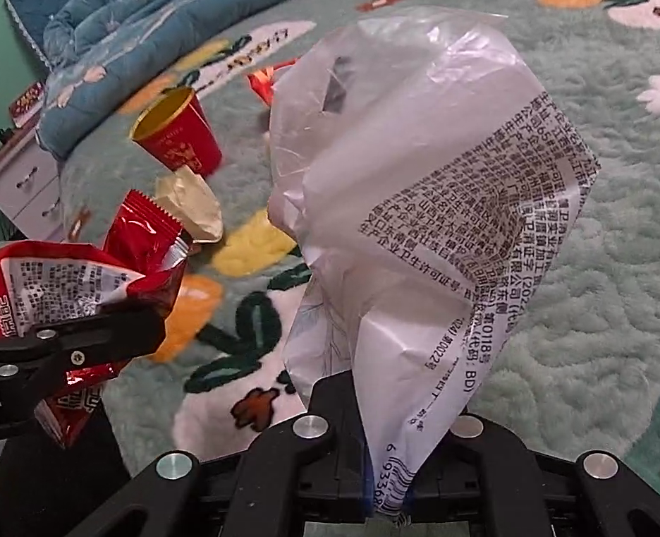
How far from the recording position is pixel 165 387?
293mm

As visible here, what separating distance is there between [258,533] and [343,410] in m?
0.037

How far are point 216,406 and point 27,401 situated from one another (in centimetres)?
16.1

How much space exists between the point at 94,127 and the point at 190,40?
0.873ft

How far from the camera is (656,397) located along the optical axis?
5.53 inches

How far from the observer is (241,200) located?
1.235 ft

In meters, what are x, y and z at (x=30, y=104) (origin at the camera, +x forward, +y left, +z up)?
(1.551, 1.405, 0.703)

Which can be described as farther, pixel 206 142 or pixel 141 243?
pixel 206 142

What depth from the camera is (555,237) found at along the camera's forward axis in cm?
7.3

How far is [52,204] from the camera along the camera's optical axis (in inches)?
61.59

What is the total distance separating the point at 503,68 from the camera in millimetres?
68

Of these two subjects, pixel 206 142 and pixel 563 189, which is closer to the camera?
pixel 563 189

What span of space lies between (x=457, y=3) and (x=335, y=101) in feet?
1.785

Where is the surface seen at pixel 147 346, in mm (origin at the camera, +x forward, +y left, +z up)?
(154, 70, -30)

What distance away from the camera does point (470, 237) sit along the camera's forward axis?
0.075 metres

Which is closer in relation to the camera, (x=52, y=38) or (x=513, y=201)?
(x=513, y=201)

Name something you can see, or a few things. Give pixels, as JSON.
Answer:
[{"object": "clear plastic bag", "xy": [423, 192]}]

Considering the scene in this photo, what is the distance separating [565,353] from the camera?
0.174m
